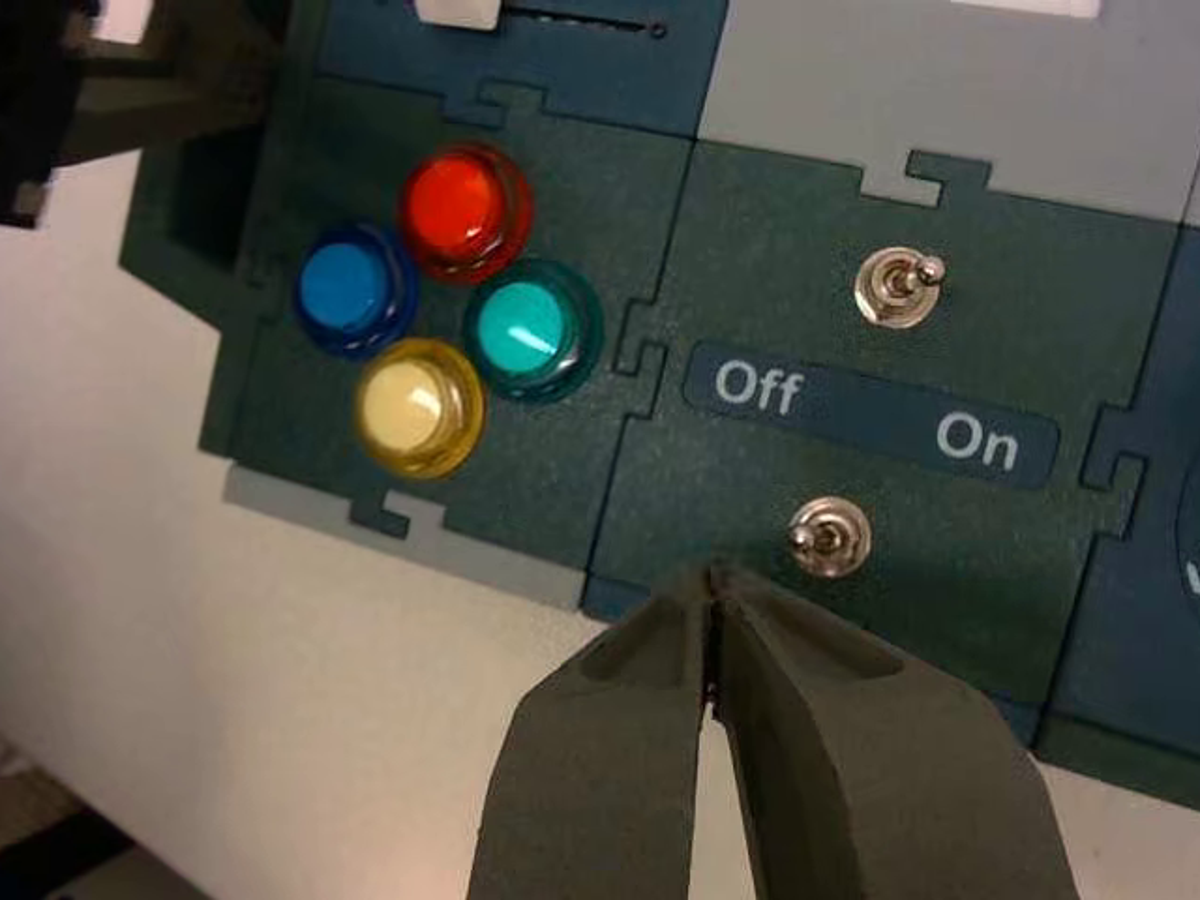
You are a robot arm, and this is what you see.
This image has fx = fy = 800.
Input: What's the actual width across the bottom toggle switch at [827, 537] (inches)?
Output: 0.7 in
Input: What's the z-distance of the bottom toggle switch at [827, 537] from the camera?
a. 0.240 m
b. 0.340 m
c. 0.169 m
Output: c
